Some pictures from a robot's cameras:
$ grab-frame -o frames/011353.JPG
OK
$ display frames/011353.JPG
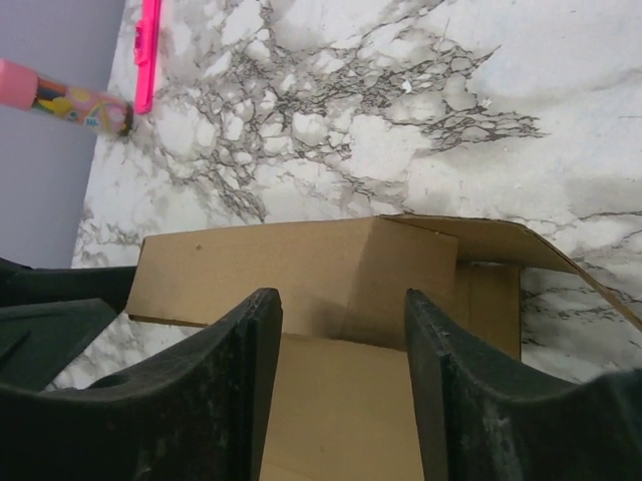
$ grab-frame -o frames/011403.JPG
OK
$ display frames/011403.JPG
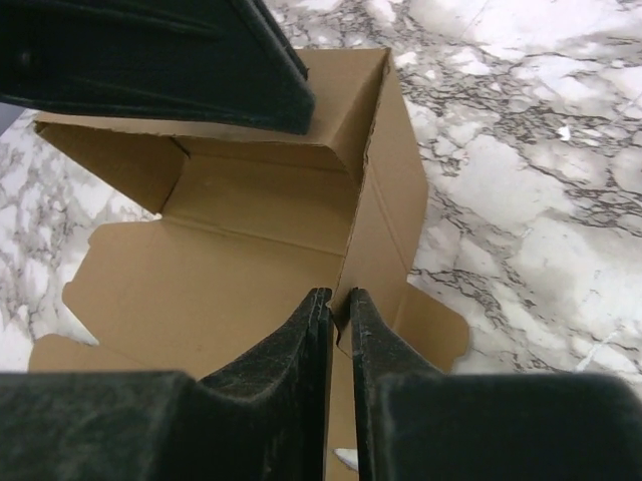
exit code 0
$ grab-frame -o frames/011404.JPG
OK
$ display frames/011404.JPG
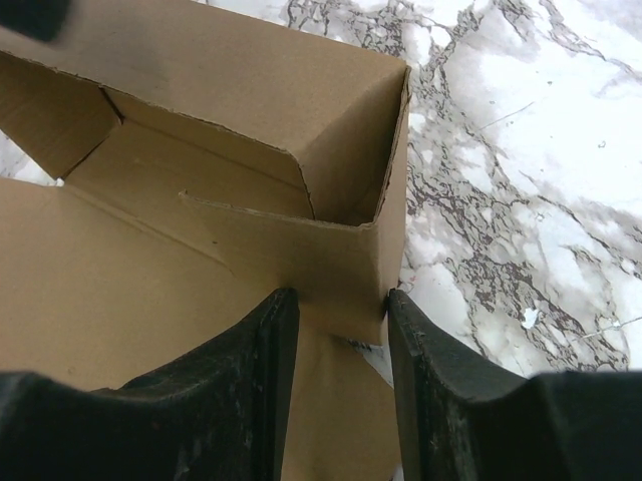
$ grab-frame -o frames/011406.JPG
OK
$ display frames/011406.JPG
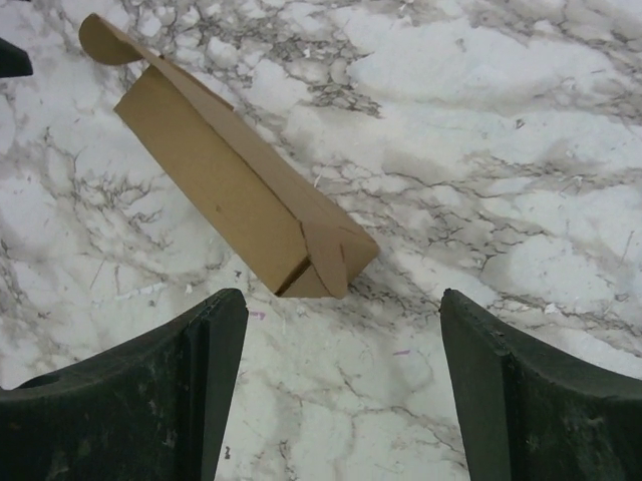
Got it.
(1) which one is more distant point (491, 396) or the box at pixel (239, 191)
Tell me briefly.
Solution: The box at pixel (239, 191) is deeper.
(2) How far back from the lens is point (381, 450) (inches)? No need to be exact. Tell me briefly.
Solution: Depth: 12in.
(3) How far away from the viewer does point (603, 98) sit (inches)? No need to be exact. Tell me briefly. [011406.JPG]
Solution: Point (603, 98) sits about 11in away.
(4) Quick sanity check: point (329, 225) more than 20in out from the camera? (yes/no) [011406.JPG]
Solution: No.
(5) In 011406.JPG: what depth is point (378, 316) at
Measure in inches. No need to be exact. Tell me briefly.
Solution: I'd say 12in.
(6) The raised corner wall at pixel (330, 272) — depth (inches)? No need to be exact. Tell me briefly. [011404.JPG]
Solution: Approximately 5in.
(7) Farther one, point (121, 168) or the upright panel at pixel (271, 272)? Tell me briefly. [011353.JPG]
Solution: It's point (121, 168).
